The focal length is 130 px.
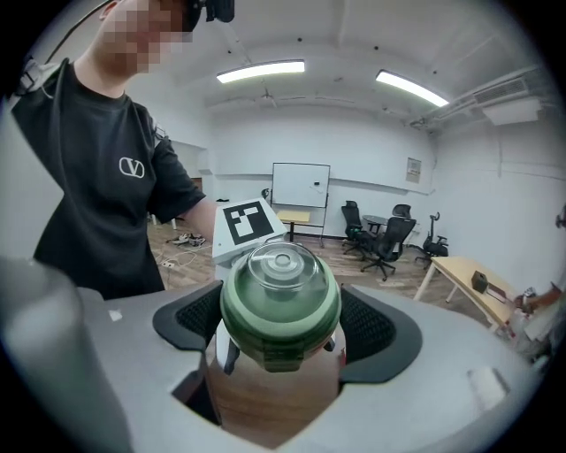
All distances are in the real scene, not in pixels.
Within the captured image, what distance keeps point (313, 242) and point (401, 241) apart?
183.2 centimetres

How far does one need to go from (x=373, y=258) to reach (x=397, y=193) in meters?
1.808

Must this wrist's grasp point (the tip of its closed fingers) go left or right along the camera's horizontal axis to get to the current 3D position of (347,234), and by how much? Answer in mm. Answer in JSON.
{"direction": "right", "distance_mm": 1517}

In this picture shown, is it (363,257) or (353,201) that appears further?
(353,201)

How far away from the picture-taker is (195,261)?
6.976 feet

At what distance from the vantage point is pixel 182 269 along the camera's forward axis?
1.873 metres

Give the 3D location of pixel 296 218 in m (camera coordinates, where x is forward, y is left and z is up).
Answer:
(2.400, -0.268, 0.046)

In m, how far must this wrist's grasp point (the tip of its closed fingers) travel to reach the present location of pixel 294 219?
2.213

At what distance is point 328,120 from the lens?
2.519 meters

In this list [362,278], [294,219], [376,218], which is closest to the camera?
[362,278]

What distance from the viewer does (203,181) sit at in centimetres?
344.0

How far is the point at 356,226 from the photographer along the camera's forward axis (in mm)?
2743

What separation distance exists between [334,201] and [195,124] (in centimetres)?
390.7

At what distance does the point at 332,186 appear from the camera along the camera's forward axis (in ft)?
9.766

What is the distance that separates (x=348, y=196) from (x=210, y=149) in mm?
3847

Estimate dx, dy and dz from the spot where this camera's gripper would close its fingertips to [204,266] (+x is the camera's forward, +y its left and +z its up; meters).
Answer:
(1.923, 1.315, -0.739)

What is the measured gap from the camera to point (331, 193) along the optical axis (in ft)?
9.937

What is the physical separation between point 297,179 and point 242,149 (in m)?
1.619

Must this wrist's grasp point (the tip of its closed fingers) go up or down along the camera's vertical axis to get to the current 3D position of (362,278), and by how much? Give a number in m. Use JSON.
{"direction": "down", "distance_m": 0.347}

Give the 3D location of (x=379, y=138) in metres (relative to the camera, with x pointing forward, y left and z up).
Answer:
(2.378, -2.263, 1.900)

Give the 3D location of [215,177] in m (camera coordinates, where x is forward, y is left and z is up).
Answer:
(3.431, 1.875, 1.217)

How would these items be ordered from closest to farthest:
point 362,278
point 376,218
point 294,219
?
point 362,278 < point 294,219 < point 376,218

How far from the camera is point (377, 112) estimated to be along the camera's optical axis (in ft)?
7.202

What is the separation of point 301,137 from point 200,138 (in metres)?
2.522

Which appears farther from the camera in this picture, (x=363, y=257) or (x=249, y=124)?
(x=249, y=124)

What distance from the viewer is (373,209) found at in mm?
2915

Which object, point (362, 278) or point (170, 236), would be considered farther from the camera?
point (170, 236)
